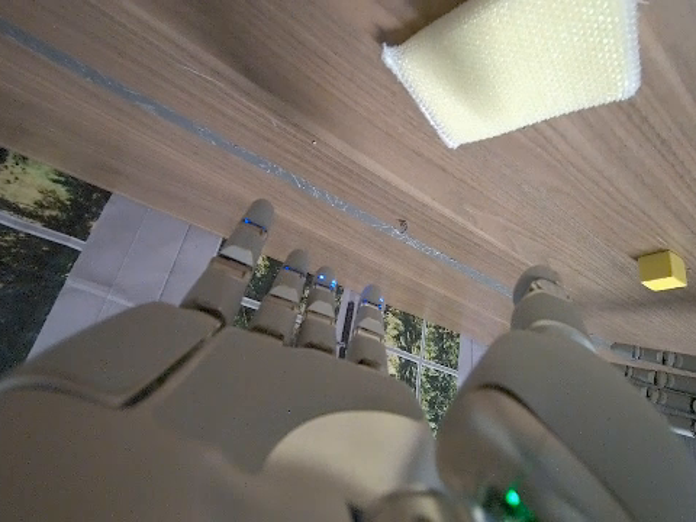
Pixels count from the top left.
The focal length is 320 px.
Question: Tell me the distance between the camera and the point at (518, 65). [cm]
Answer: 15.4 centimetres

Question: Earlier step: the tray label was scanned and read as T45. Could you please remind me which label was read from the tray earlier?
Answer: It was T45.

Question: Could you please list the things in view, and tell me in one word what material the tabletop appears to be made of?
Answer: Wood

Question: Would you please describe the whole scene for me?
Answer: A grey robotic hand with small blue lights on its fingers reaches over a wood-grain surface. A pale yellow textured cloth or pad and a small yellow block rest on the surface, and part of another robotic hand shows at the right edge. Beyond the surface's edge, there are pale panels and what look like pictures or views of greenery.

Question: Not the pixel distance, the real one: how far is the point at (518, 65) from point (409, 32)? [cm]
Answer: 5.9 centimetres

Question: What's farther from the viewpoint: point (583, 266) or point (579, 166)?
Answer: Point (583, 266)

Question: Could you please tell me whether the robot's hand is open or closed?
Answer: It is open.

